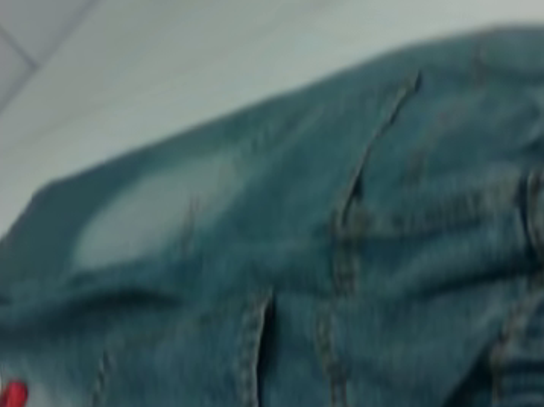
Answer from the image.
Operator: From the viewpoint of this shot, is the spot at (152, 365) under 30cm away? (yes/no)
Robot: No
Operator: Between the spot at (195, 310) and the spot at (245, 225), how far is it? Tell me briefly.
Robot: The spot at (245, 225) and the spot at (195, 310) are 7.0cm apart.
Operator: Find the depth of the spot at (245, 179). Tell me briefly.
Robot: Along the camera's viewing axis, the spot at (245, 179) is 51.3cm out.
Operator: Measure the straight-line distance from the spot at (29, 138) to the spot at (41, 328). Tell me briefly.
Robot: The distance of the spot at (29, 138) from the spot at (41, 328) is about 45.8cm.
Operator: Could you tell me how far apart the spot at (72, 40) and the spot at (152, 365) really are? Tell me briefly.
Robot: The spot at (72, 40) and the spot at (152, 365) are 83.2cm apart.
